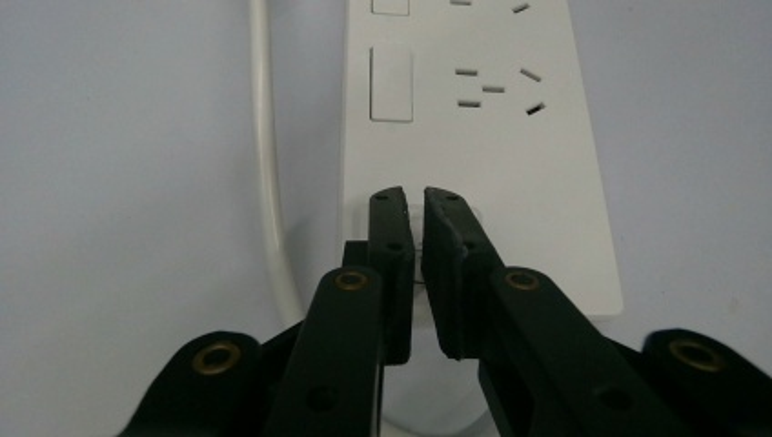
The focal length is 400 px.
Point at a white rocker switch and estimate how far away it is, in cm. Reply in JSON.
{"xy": [392, 84], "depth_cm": 13.0}
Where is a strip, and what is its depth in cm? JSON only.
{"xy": [474, 144], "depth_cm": 12.3}
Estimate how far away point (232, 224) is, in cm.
13.5
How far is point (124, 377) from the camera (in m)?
0.117
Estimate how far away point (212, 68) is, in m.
0.154
